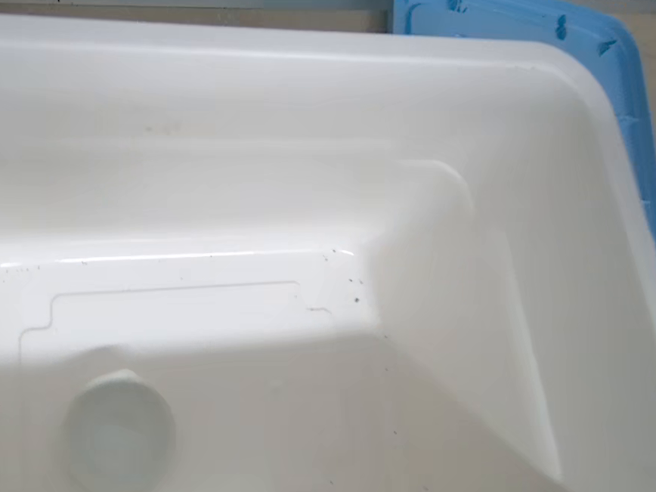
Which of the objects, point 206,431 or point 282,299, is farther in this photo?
point 282,299

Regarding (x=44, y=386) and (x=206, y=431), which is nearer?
(x=44, y=386)

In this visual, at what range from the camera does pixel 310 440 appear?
33.5cm

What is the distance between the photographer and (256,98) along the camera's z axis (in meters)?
0.232

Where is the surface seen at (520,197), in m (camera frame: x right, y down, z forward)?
(0.088, -0.020, 0.288)

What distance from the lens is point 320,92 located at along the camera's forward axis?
0.242m

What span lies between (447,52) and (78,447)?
0.883ft

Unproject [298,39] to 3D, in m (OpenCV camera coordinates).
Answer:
(-0.015, -0.077, 0.219)

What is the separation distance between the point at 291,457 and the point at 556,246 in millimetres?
184

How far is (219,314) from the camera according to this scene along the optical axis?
334 millimetres

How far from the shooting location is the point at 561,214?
0.270m

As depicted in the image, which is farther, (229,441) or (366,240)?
(366,240)

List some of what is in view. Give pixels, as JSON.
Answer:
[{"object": "small white round dish", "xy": [119, 434]}]

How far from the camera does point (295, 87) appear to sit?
23.4cm

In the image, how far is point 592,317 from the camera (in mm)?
257

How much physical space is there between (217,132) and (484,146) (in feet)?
0.464

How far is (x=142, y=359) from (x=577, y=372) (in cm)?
22.7

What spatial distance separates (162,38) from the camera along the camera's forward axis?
193 millimetres
